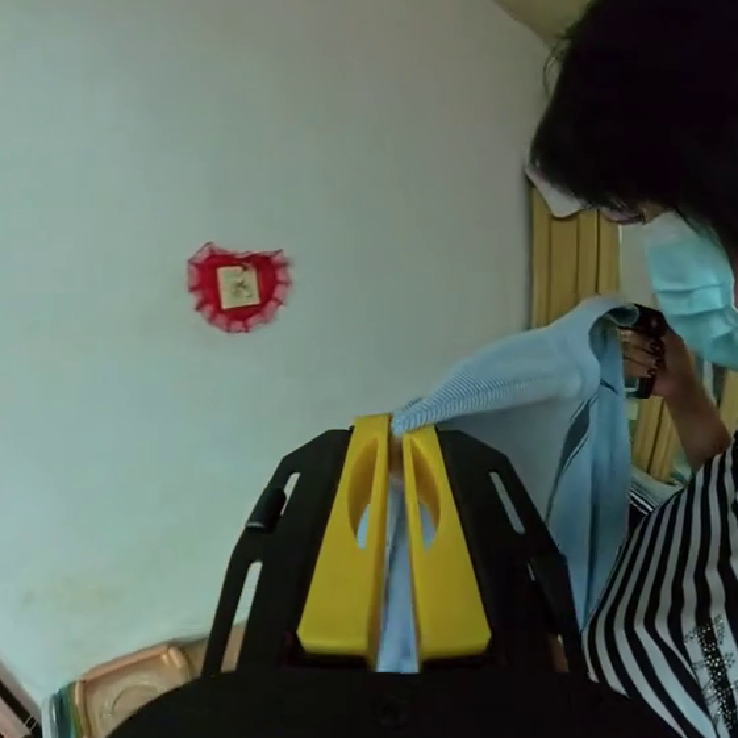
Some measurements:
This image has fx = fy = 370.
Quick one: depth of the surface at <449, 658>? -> Somewhere near 5.3 cm.
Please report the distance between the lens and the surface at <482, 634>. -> Somewhere near 5.4 cm.
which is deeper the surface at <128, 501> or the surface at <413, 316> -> The surface at <413, 316> sits farther back.
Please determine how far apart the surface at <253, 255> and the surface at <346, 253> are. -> It's about 28.0 cm.
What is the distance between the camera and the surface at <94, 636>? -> 69.6 cm from the camera.
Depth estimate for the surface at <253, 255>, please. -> I'd estimate 93.9 cm.
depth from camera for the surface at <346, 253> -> Roughly 108.5 cm from the viewpoint.
